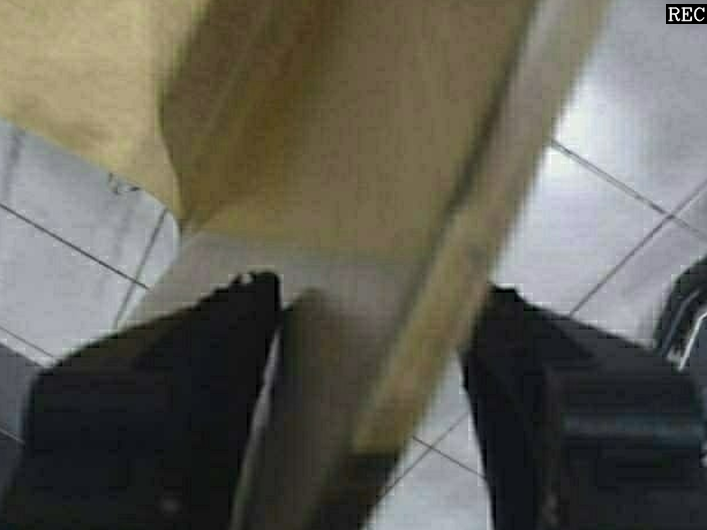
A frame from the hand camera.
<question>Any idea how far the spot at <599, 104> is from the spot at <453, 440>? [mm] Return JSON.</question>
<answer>{"estimate_mm": 614}</answer>
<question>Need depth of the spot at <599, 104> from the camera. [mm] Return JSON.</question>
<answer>{"estimate_mm": 823}</answer>
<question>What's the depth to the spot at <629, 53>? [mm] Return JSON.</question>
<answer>{"estimate_mm": 782}</answer>
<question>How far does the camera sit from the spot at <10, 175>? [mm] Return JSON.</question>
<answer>{"estimate_mm": 1087}</answer>
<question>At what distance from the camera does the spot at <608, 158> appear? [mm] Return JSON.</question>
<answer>{"estimate_mm": 859}</answer>
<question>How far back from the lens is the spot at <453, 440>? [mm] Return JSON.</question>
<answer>{"estimate_mm": 1208}</answer>
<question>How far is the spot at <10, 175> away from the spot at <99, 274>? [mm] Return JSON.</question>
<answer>{"estimate_mm": 191}</answer>
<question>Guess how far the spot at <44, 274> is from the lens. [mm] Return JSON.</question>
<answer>{"estimate_mm": 1192}</answer>
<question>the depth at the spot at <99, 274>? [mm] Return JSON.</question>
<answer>{"estimate_mm": 1166}</answer>
